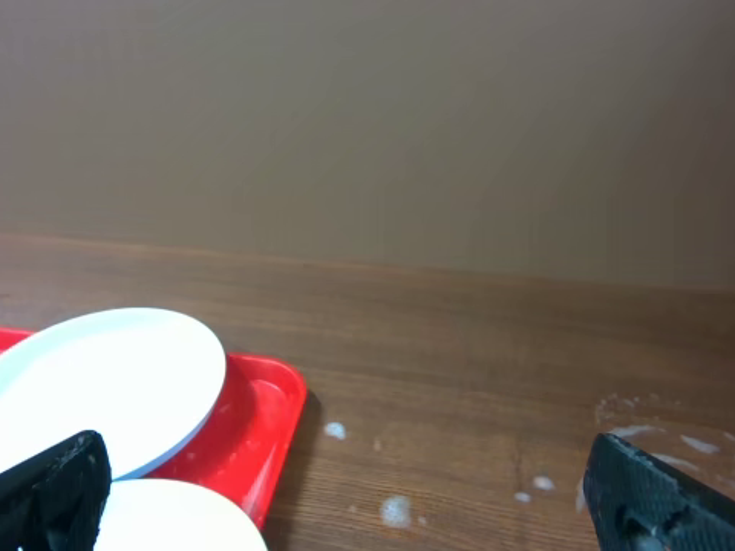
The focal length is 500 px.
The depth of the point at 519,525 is 0.302 m.
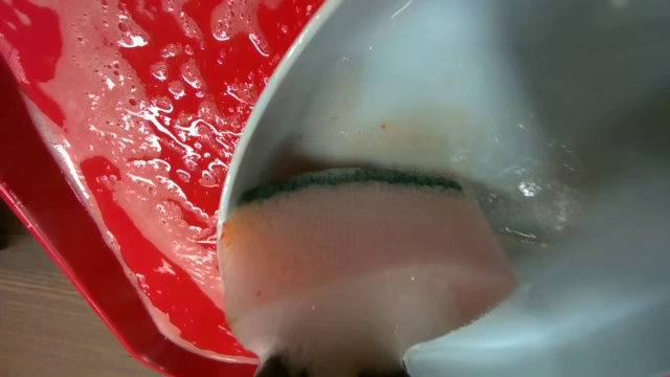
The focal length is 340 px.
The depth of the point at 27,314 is 0.208 m.
